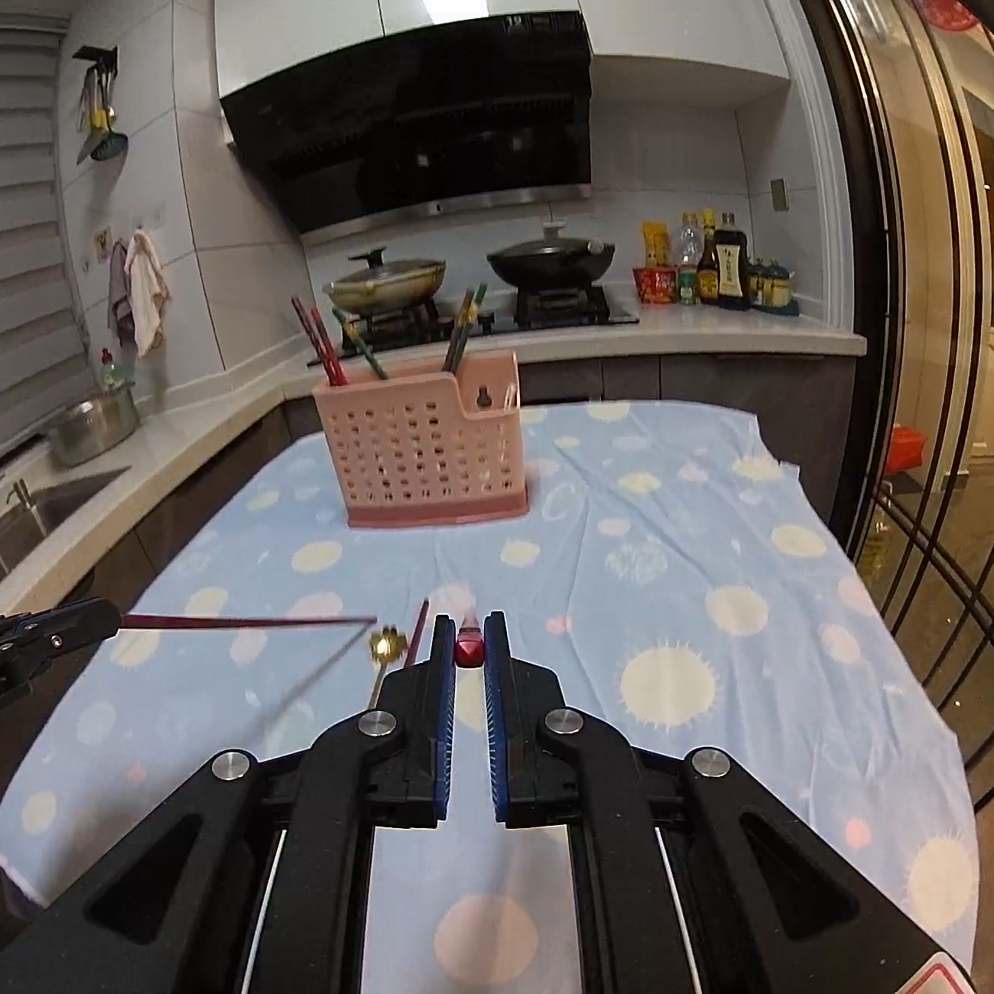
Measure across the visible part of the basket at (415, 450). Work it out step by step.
Real size ~ 17.9 cm
Edge pixels: (331, 454), (521, 432)
Size in the image = sqrt((521 - 331)**2 + (454 - 432)**2) = 191 px
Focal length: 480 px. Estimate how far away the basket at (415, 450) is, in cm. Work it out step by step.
Depth = focal length * real size / size in the image = 480 * 17.9 / 191 = 45.0 cm
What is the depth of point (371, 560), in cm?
42.2
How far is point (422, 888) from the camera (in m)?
0.17
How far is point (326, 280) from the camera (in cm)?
135.7
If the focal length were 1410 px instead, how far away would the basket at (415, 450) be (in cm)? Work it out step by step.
Depth = focal length * real size / size in the image = 1410 * 17.9 / 191 = 132.1 cm
